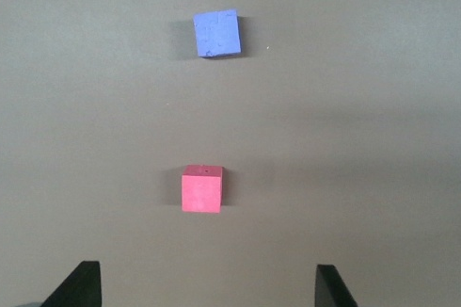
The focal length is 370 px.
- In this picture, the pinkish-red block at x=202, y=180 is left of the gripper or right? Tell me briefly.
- Left, as far as I can tell.
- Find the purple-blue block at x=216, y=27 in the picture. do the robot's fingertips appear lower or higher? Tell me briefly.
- The robot's fingertips are lower in the picture.
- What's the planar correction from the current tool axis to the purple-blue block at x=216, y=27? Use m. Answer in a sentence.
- Move the gripper 0.011 meters to the left and 0.199 meters up.
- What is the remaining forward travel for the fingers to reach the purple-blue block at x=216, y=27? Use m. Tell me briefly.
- Approximately 0.368 meters.
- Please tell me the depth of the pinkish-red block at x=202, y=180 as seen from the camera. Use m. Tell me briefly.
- Close to 0.563 meters.
